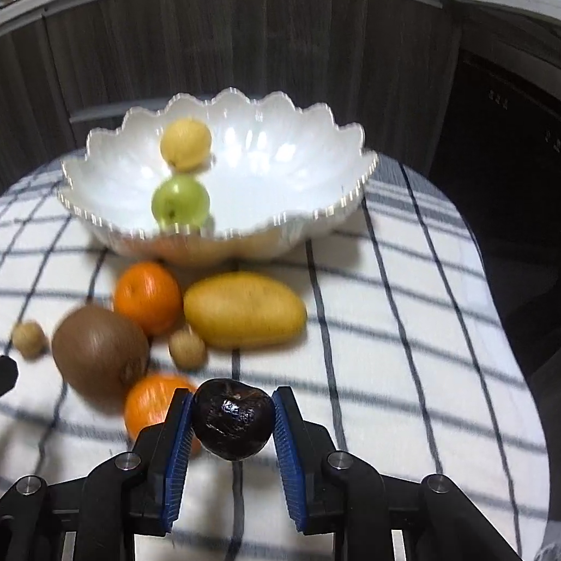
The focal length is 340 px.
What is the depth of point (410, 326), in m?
0.22
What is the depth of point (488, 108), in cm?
40.7
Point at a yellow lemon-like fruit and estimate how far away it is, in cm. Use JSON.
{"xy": [186, 144], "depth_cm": 31.0}
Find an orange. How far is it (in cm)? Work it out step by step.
Location: (146, 291)
Edges: (121, 276), (178, 318)
Span in the image = sqrt((178 - 121)**2 + (318 - 276)**2) = 71 px
Real span ~ 4.7 cm
Distance from the camera = focal length * real span / span in the image = 340 * 4.7 / 71 = 22.5 cm
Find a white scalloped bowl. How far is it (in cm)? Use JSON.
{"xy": [285, 174], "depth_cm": 33.6}
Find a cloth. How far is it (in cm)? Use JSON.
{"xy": [404, 363], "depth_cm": 20.3}
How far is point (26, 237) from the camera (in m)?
0.31
